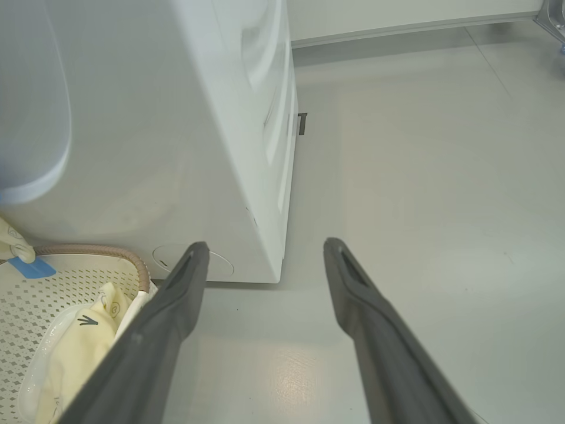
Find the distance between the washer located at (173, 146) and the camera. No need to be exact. 0.21 metres
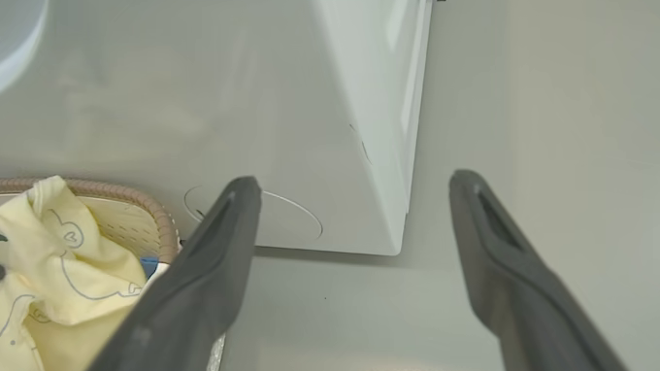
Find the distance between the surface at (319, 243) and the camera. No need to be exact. 0.40 metres
